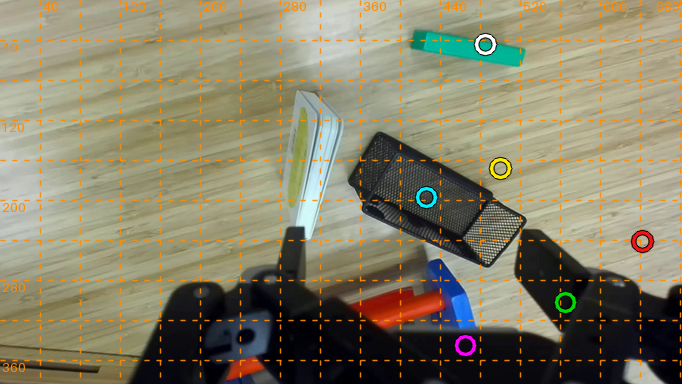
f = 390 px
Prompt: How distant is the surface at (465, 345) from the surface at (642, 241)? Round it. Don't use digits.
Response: Fifty-one centimetres.

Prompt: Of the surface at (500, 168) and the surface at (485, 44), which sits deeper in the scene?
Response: The surface at (500, 168).

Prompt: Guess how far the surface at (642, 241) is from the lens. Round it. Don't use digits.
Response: Forty-eight centimetres.

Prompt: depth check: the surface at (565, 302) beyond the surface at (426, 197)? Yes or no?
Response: No.

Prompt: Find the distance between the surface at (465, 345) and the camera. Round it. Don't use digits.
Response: Nine centimetres.

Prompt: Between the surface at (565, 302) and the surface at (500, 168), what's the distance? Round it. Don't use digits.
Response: Thirty centimetres.

